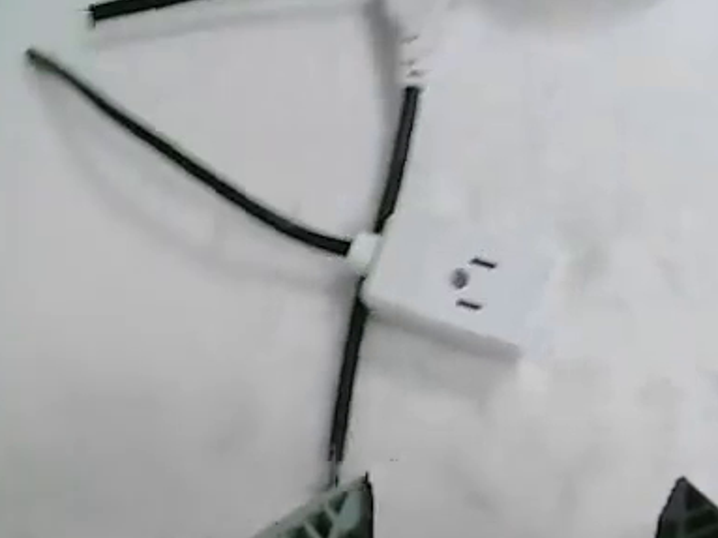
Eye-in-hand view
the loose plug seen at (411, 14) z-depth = 9.5 in
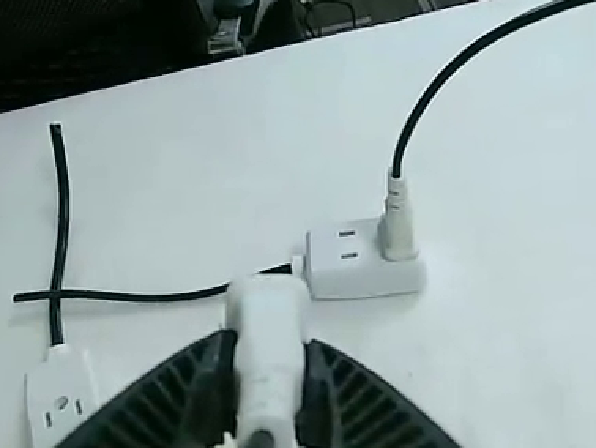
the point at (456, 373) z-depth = 10.6 in
